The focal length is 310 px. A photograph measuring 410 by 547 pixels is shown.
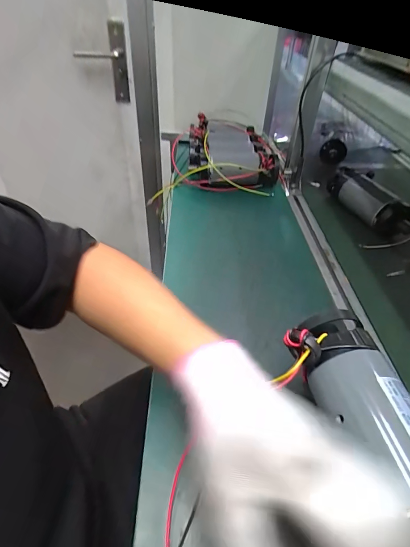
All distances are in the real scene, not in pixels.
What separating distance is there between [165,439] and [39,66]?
1122mm

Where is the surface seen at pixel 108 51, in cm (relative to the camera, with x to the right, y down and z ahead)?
(-28.1, -64.5, 90.8)

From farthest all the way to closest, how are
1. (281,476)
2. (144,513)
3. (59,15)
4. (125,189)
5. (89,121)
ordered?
(125,189), (89,121), (59,15), (144,513), (281,476)

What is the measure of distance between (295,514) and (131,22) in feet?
3.57

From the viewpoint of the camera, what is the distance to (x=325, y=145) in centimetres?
108.5

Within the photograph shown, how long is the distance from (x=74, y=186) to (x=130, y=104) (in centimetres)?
40.6

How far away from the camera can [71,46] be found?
35.63 inches

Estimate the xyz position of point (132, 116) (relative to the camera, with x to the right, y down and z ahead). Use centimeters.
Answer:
(-23.9, -52.1, 103.6)

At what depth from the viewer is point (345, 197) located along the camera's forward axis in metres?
0.87

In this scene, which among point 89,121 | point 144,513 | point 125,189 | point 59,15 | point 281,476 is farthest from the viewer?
point 125,189

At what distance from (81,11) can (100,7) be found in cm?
6.2

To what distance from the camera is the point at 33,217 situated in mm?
319

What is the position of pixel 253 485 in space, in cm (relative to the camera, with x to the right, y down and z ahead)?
(2.6, 11.3, 16.5)

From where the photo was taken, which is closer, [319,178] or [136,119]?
[319,178]

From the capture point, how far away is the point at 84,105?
1017mm

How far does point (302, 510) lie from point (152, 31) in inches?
42.47

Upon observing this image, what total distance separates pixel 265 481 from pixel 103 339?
15.93 inches

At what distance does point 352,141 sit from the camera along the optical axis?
1.28 m

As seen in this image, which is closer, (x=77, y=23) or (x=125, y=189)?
(x=77, y=23)

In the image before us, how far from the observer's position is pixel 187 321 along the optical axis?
0.30 metres

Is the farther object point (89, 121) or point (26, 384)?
point (89, 121)

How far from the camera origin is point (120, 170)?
1.18 metres

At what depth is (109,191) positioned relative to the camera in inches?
48.89
